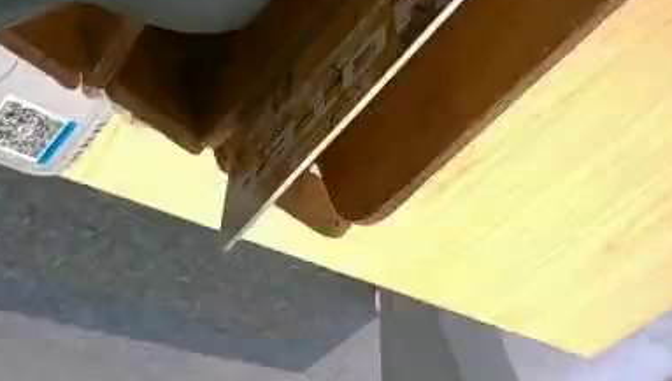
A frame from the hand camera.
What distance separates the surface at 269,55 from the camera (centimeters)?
14.6 cm.
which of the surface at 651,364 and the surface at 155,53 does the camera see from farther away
The surface at 651,364.
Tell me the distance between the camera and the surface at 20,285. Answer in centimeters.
151.1 cm.
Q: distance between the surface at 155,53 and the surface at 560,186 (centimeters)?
30.3 cm.
